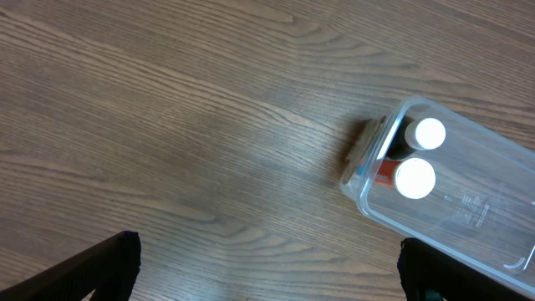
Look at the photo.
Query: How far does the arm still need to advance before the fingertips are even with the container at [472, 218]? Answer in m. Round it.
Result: Around 0.23 m.
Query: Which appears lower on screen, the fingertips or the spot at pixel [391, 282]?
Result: The spot at pixel [391, 282].
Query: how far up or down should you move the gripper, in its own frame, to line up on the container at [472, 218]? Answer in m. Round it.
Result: Down: 0.18 m.
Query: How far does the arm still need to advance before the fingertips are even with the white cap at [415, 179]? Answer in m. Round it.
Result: Around 0.13 m.
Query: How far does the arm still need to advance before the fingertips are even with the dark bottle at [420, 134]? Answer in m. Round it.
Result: Around 0.17 m.
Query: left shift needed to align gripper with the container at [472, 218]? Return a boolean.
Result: False
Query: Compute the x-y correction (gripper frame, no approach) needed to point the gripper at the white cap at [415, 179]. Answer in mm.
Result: Right: 130 mm / down: 55 mm.
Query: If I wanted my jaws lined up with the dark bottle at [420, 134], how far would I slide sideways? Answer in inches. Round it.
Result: Right: 6 in.
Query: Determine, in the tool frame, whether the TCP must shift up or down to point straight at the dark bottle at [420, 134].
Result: Down.
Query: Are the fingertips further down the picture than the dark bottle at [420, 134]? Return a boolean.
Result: True.
